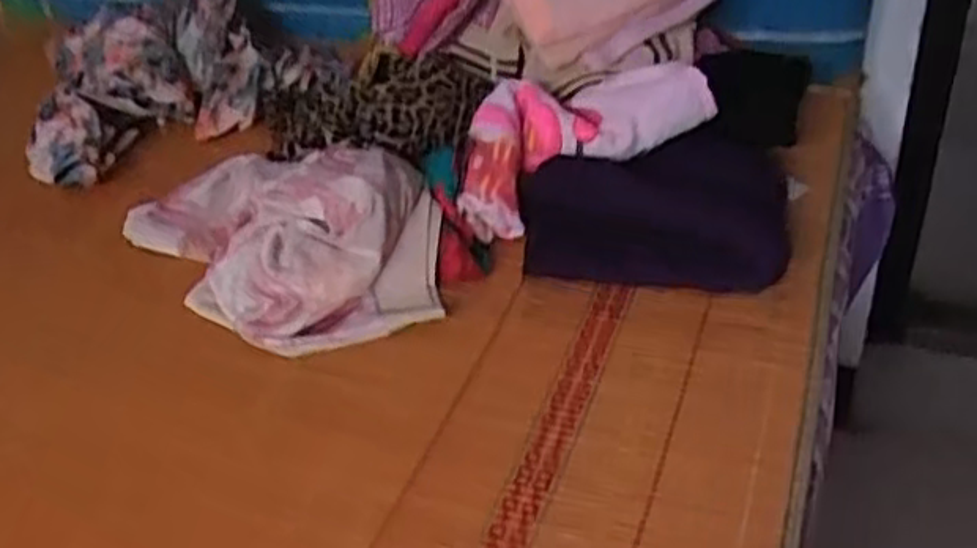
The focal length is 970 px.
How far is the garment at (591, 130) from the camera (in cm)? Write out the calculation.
Edges: (460, 213), (697, 68)
Real size ≈ 25.1 cm
Size in the image = √((697 - 460)² + (213 - 68)²) = 278 px
Distance = focal length × real size / size in the image = 970 × 25.1 / 278 = 87.6 cm
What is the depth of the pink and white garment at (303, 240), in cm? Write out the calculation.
Edges: (122, 234), (441, 213)
Real size ≈ 27.9 cm
Size in the image = √((441 - 122)² + (234 - 213)²) = 320 px
Distance = focal length × real size / size in the image = 970 × 27.9 / 320 = 84.6 cm
